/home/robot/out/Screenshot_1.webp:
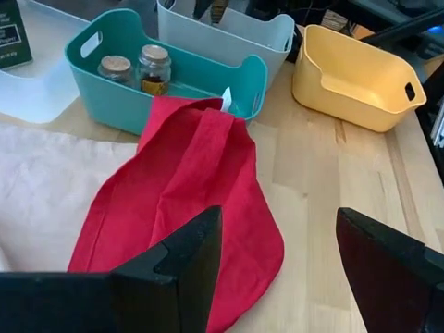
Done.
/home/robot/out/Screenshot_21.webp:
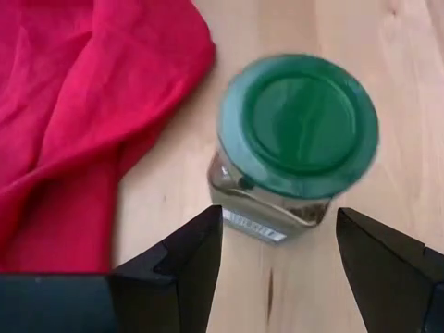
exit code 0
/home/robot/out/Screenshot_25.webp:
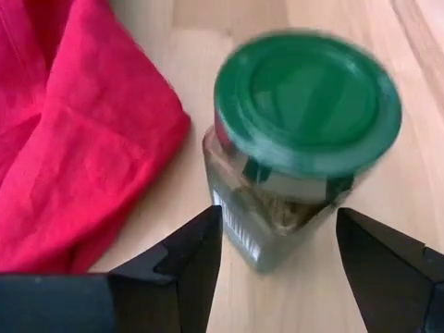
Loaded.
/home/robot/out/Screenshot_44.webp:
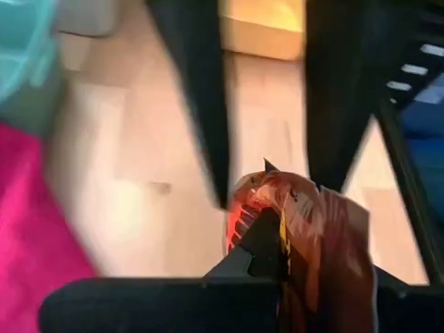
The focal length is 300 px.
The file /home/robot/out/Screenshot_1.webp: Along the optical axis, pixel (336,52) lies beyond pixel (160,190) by 223 mm.
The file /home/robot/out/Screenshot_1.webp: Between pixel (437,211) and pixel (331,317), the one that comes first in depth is pixel (331,317).
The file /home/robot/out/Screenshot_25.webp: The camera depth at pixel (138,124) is 167 mm.
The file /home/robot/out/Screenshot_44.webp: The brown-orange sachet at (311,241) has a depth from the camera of 74 mm.
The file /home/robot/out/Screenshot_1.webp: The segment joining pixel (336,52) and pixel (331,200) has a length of 299 mm.
